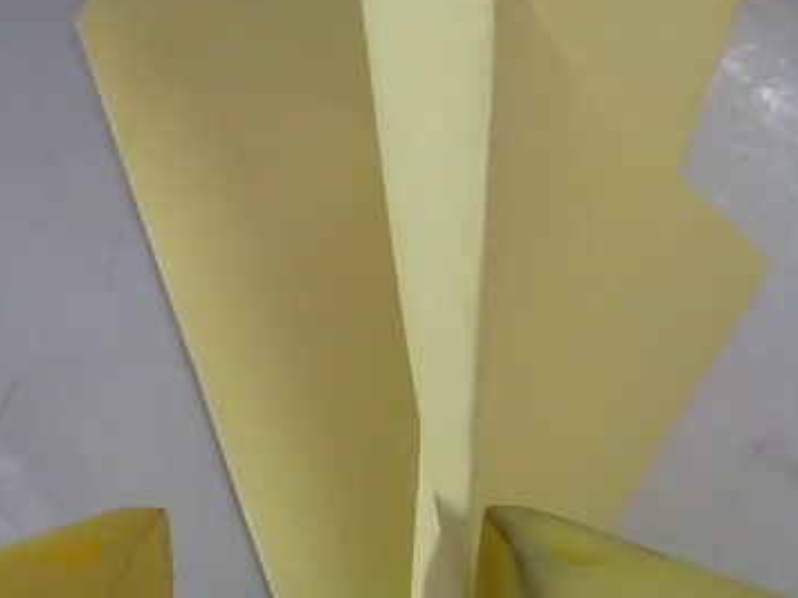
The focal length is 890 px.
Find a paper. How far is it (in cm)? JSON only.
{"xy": [354, 131], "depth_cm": 13.6}
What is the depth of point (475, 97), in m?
0.132
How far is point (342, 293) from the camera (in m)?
0.129
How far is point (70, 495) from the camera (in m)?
0.128
